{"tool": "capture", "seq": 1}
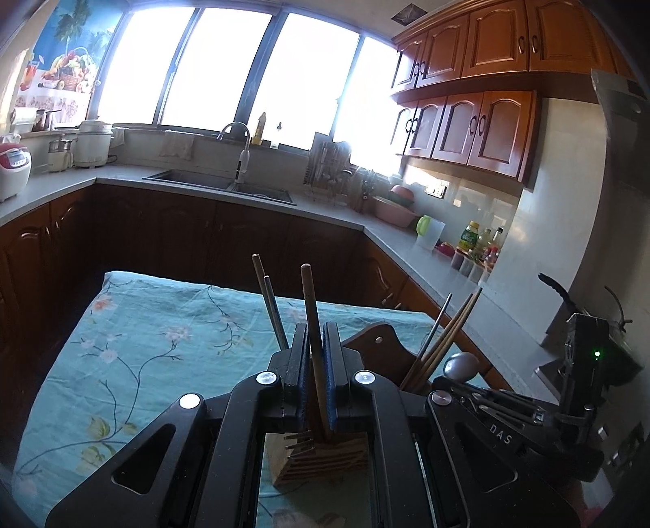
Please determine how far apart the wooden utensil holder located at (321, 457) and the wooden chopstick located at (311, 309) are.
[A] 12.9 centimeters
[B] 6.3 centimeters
A
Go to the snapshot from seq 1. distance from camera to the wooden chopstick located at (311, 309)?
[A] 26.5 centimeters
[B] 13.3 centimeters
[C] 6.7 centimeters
B
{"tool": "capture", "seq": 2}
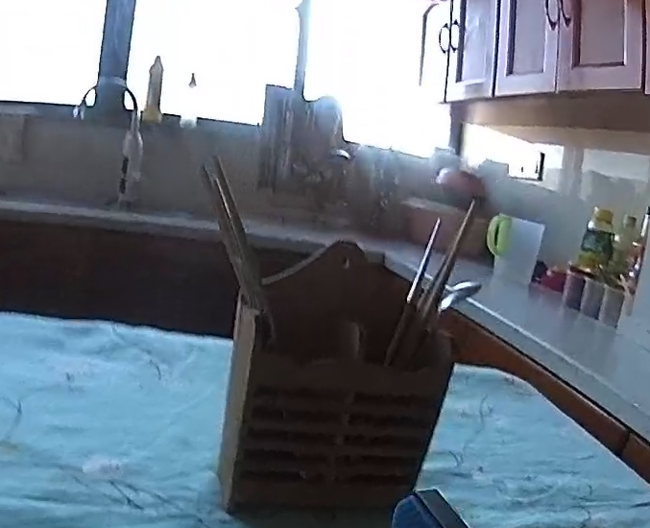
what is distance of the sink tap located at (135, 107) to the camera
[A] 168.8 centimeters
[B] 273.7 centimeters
A
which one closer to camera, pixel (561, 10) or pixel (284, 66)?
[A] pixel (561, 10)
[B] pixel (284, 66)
A
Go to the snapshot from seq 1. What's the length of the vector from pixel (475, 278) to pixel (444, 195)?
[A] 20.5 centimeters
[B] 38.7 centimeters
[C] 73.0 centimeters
C
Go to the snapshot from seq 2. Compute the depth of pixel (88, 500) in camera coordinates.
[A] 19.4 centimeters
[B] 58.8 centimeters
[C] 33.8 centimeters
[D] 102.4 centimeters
C
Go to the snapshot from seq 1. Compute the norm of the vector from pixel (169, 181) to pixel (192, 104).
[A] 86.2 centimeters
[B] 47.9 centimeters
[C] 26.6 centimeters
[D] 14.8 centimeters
A
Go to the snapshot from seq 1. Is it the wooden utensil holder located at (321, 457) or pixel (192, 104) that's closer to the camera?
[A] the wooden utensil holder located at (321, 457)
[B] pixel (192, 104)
A
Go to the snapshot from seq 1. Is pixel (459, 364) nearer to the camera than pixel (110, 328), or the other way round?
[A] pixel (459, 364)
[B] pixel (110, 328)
A
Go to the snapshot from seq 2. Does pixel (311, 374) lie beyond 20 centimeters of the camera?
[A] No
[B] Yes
B
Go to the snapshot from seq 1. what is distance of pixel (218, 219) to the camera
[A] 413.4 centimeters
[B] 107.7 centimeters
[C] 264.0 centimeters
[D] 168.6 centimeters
B
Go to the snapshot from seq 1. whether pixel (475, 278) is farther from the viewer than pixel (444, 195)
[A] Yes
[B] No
B
